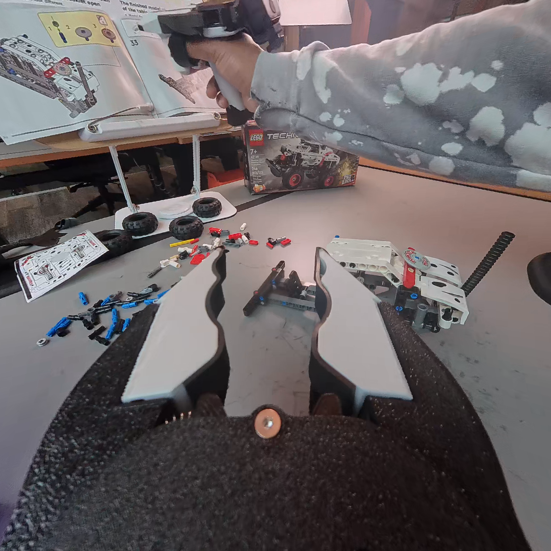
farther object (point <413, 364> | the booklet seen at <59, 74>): The booklet seen at <59, 74>
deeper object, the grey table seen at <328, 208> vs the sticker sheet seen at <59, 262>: The grey table
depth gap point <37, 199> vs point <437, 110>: 236.3 centimeters
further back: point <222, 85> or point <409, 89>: Point <222, 85>
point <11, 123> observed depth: 26.6 centimeters
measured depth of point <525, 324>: 23.9 centimeters
